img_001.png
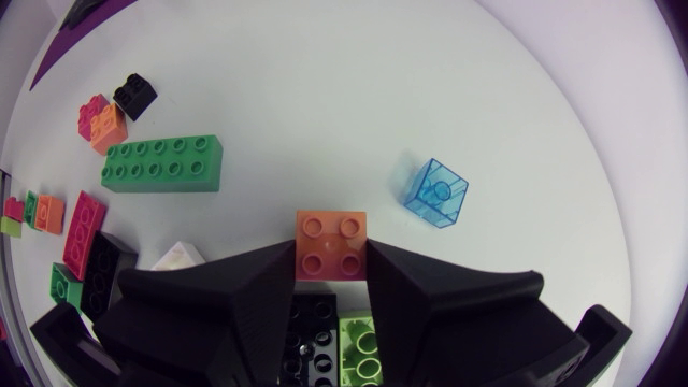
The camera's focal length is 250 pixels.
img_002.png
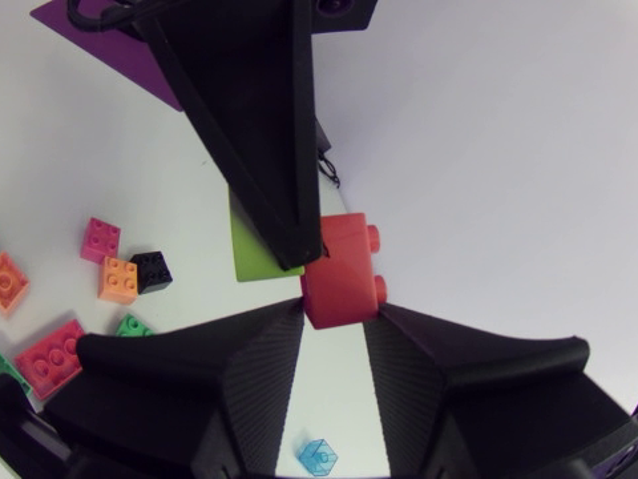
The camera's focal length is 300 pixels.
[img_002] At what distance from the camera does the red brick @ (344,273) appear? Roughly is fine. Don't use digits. Nine centimetres
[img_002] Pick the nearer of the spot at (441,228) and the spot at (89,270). The spot at (89,270)
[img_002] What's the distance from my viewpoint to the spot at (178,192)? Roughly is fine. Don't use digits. Thirty-four centimetres
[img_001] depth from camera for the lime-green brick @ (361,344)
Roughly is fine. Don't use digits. Eleven centimetres
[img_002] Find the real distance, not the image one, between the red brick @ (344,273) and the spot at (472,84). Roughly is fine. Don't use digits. Eighty-nine centimetres
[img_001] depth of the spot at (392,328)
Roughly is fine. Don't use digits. Six centimetres
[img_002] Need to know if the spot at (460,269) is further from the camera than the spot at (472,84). No
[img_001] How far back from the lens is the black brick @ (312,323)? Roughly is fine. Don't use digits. Eleven centimetres
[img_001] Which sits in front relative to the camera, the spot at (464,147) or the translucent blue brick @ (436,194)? The translucent blue brick @ (436,194)
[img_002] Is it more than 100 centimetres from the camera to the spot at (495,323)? No
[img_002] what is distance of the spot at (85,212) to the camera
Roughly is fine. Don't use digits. Twenty-two centimetres
